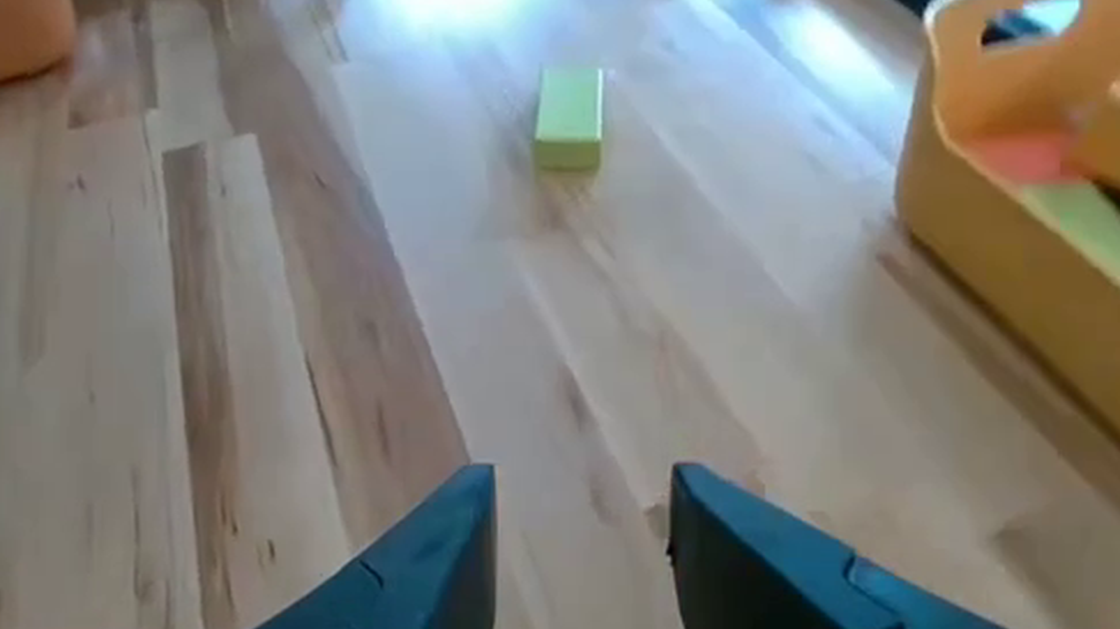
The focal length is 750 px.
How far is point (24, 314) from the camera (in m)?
0.287
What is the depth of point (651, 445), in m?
0.244
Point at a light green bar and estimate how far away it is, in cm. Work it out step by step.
Pixel: (570, 100)
Edges: (538, 119), (602, 119)
Span in pixels = 602 - 538 = 64 px
Real span: about 2.9 cm
Distance = focal length * real span / span in pixels = 750 * 2.9 / 64 = 34.0 cm
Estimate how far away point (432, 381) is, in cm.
26.3
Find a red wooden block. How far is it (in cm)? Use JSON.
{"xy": [1026, 157], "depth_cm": 28.2}
